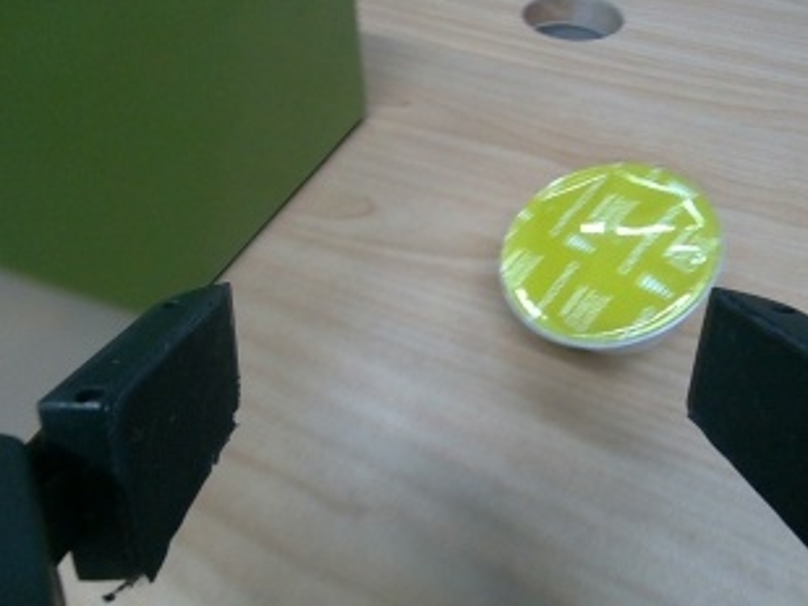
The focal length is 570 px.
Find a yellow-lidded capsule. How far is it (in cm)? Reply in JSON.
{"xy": [613, 254], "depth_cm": 15.9}
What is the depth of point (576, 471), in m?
0.14
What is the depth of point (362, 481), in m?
0.14
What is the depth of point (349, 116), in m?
0.22
